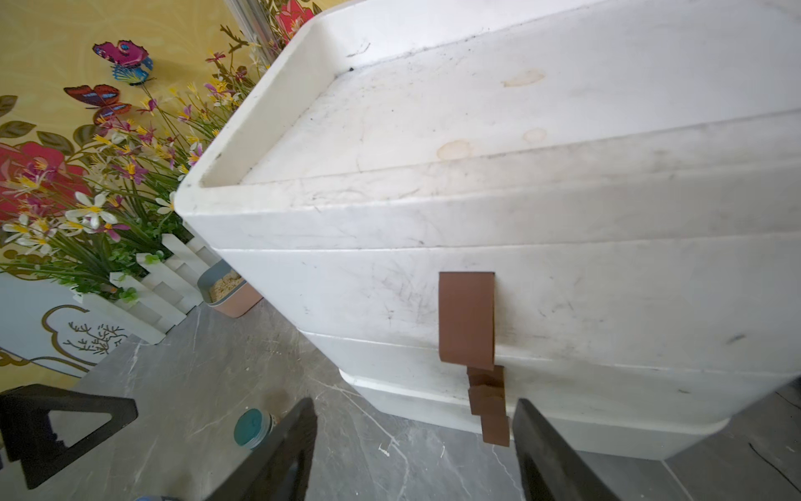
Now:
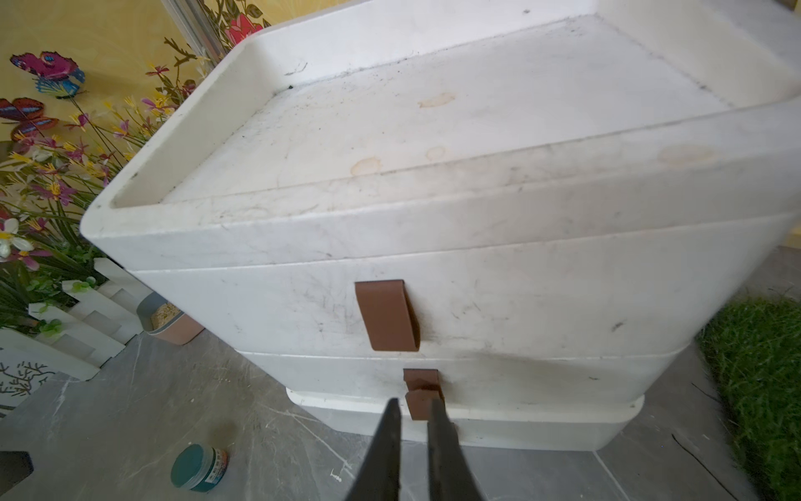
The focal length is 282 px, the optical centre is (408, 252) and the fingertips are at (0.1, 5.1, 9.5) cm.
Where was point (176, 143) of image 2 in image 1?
[252, 125]
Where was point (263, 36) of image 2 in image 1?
[328, 17]
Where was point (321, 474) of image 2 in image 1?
[370, 447]
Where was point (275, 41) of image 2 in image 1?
[339, 22]
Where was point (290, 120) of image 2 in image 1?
[359, 102]
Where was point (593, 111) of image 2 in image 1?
[728, 88]
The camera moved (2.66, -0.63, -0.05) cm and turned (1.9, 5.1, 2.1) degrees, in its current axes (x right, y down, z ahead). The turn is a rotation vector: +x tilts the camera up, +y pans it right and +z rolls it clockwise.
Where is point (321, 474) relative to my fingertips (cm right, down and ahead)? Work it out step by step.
In image 1: (370, 447)
Lens distortion: small
Corrected for the turn = (370, 447) rotated by (-1.9, -5.1, -2.1) degrees = (351, 466)
Parallax in x = 351 - 321 = 30 px
Pixels from centre = 351 - 408 = -57 px
Depth = (focal length · move right - pixels from centre · move ahead) / parallax = (282 · 2.66 - (-57) · (-0.05)) / 30 = (750.12 - 2.85) / 30 = 747.27 / 30 = 24.9 cm
Right of the camera ≈ -7.7 cm
Down from the camera ≈ 18.4 cm
From the fingertips = (right, down, depth) - fingertips = (-7.7, 18.4, 24.9) - (0.1, 5.1, 9.5) = (-7.8, 13.3, 15.4) cm
Would closing now pinch that exact spot? no
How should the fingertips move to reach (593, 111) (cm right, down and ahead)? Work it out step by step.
In image 1: (728, 88)
Lens distortion: small
Corrected for the turn = (728, 88) rotated by (-1.9, -5.1, -2.1) degrees = (666, 104)
Parallax in x = 666 - 593 = 73 px
Pixels from centre = 666 - 408 = 258 px
Depth = (focal length · move right - pixels from centre · move ahead) / parallax = (282 · 2.66 - 258 · (-0.05)) / 73 = (750.12 - (-12.9)) / 73 = 763.02 / 73 = 10.5 cm
Right of the camera ≈ 6.9 cm
Down from the camera ≈ -4.9 cm
From the fingertips = (right, down, depth) - fingertips = (6.9, -4.9, 10.5) - (0.1, 5.1, 9.5) = (6.8, -10.0, 1.0) cm
Would closing now pinch that exact spot? no
